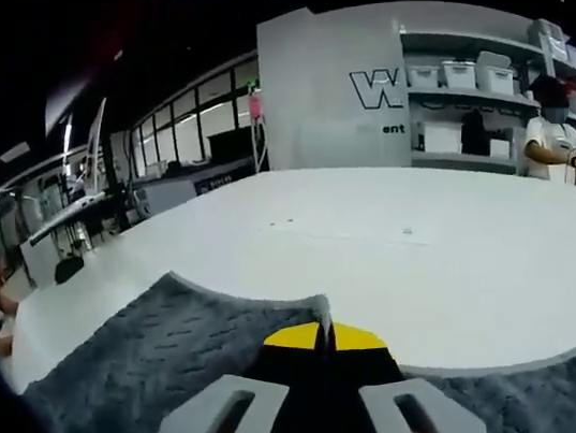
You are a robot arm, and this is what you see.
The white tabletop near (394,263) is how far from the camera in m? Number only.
0.23
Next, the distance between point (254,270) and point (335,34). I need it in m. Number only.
2.78
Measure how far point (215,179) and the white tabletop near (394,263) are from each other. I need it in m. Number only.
2.21
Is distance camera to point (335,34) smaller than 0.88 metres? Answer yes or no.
no
